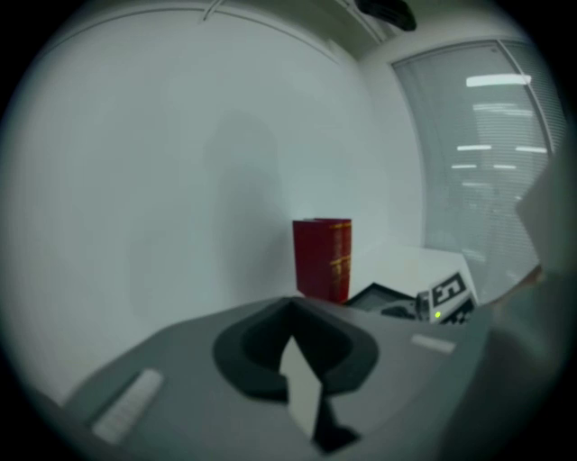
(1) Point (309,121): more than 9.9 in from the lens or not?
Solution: Yes.
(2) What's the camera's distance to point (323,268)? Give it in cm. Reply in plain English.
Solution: In this image, the depth of point (323,268) is roughly 36.2 cm.
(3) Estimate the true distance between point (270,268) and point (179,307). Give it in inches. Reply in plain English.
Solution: distance from point (270,268) to point (179,307) is roughly 11.7 in
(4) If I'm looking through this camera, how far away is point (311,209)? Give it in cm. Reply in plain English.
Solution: The camera is separated from point (311,209) by 50.8 cm.
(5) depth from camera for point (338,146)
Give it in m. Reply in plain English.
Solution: The range from the camera to point (338,146) is 0.566 m.
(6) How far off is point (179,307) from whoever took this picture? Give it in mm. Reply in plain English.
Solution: In camera coordinates, point (179,307) has a depth of 288 mm.
